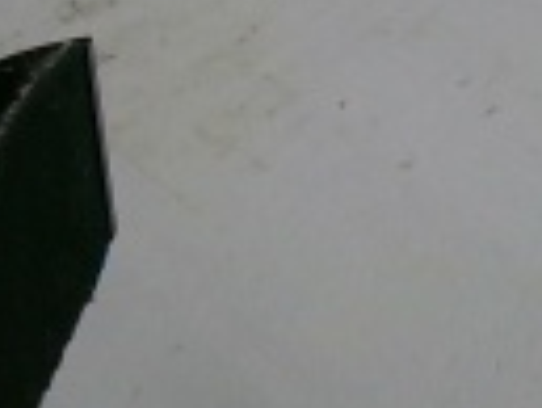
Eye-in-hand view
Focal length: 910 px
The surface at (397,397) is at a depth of 20.8 centimetres.
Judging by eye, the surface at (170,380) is 21.9 centimetres from the camera.
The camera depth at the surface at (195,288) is 23.6 centimetres.
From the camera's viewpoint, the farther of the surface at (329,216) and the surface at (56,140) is the surface at (329,216).
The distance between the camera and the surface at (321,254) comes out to 23.7 centimetres.
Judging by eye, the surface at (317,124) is 26.8 centimetres from the camera.
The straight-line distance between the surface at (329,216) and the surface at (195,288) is 4.0 centimetres.
